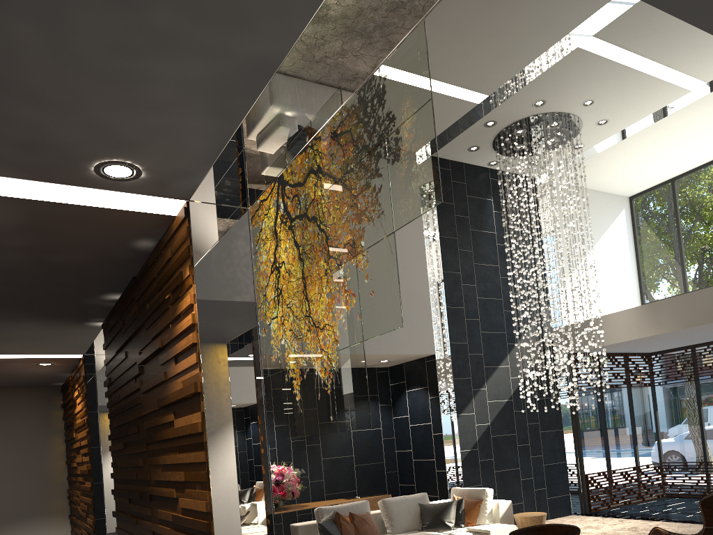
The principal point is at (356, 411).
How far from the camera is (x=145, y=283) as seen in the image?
3664mm

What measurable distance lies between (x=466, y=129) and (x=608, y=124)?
85.8 inches

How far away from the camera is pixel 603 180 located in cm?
1096

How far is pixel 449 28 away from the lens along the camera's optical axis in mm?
6499

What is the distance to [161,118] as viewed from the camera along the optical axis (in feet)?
7.12

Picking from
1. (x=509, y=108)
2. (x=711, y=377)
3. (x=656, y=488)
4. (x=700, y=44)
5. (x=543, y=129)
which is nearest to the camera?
(x=700, y=44)

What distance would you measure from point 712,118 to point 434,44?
16.4 feet

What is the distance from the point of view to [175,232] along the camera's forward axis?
10.0 ft

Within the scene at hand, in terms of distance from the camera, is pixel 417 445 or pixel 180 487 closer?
pixel 180 487

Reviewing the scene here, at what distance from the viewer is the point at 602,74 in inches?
299

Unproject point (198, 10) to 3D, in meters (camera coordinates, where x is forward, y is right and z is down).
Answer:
(1.66, -0.44, -1.11)

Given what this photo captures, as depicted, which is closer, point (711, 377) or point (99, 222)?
point (99, 222)

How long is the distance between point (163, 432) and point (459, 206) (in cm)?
758

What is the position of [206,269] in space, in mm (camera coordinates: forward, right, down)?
(2896, -724, -684)

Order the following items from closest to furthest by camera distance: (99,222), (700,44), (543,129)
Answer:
1. (99,222)
2. (700,44)
3. (543,129)

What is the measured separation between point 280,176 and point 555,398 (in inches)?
276

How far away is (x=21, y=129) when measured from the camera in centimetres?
216

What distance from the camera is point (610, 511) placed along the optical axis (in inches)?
408

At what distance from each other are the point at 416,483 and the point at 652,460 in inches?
200

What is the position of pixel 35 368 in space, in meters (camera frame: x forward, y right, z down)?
(7.19, -3.84, -0.52)

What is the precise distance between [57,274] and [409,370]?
6.50 metres

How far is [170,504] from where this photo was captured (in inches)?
137
